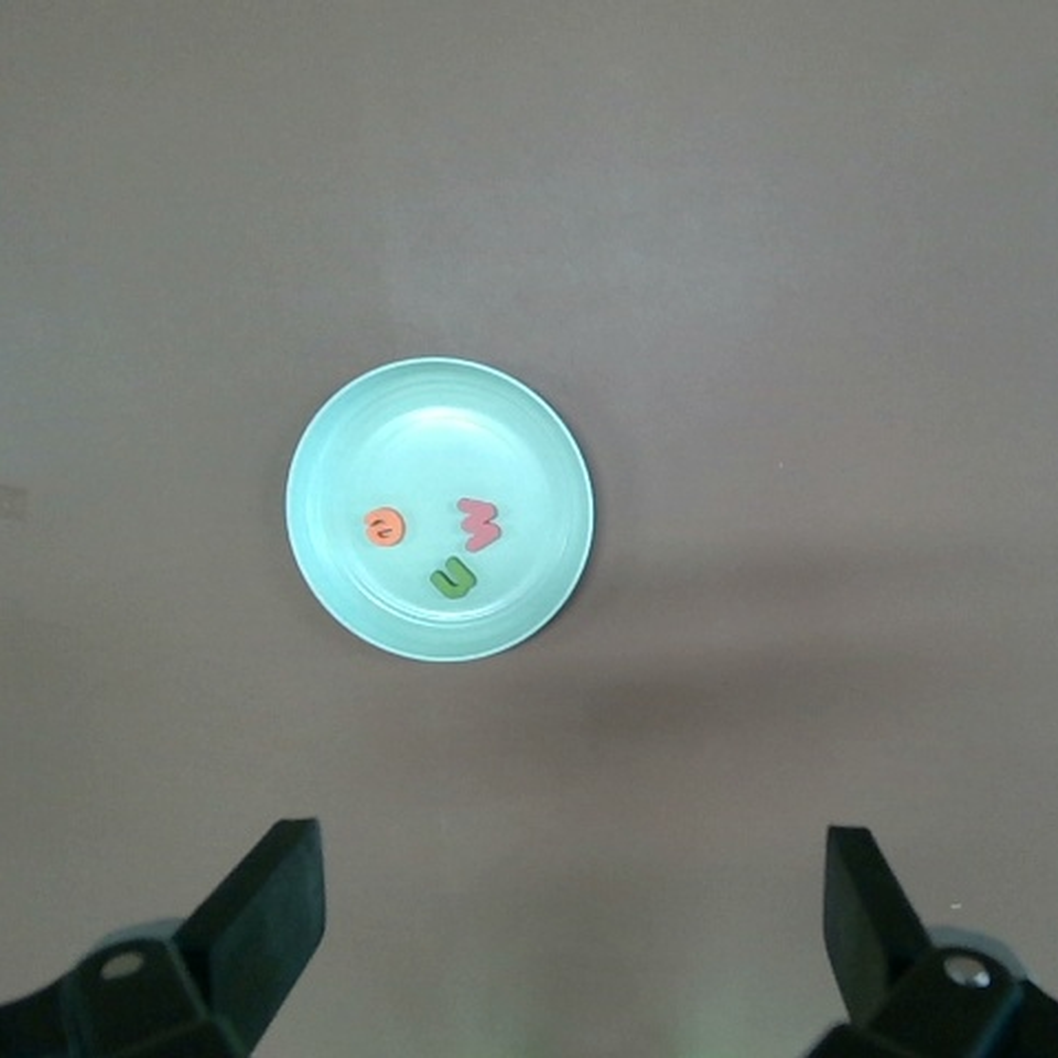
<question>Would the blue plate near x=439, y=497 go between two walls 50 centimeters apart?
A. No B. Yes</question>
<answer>B</answer>
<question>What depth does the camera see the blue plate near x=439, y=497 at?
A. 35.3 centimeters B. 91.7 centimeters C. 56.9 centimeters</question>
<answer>C</answer>
